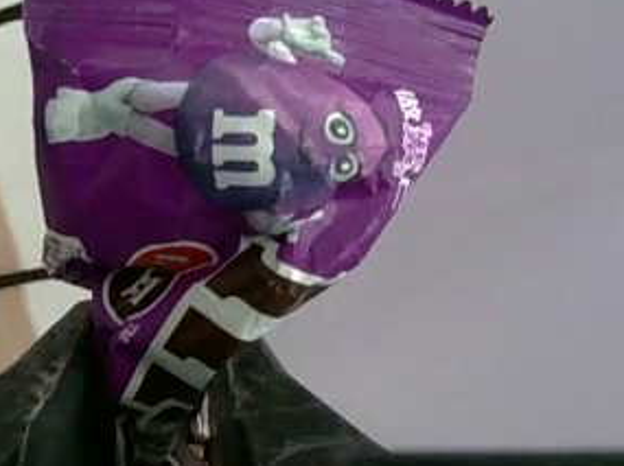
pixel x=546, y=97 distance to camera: 664 millimeters
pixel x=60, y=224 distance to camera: 104 millimeters
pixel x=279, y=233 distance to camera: 101 millimeters
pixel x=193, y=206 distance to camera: 101 millimeters
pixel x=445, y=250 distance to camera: 701 millimeters
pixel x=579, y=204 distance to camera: 658 millimeters
